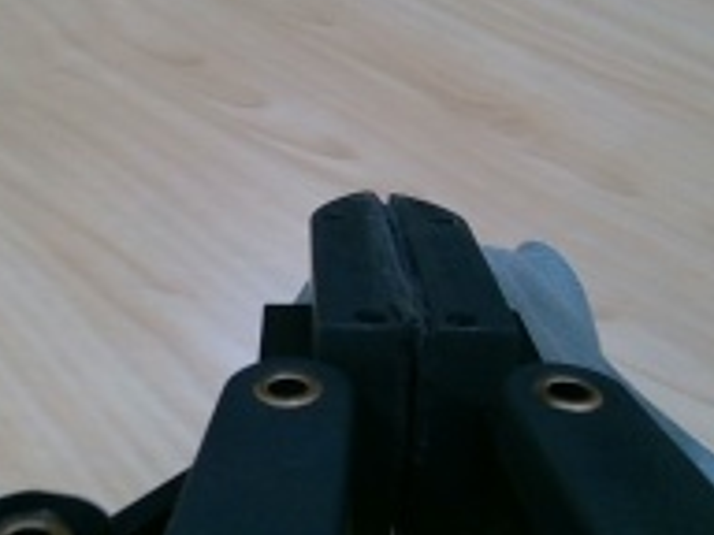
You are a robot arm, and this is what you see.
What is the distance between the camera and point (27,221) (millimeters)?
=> I'd estimate 302 millimeters.
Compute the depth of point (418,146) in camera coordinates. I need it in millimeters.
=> The depth is 332 millimeters.
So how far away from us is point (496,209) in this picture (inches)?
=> That's 12.3 inches.
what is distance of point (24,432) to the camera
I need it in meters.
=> I'd estimate 0.248 meters.
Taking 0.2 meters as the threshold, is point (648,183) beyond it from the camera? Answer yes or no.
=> yes
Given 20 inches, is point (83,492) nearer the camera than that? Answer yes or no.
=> yes
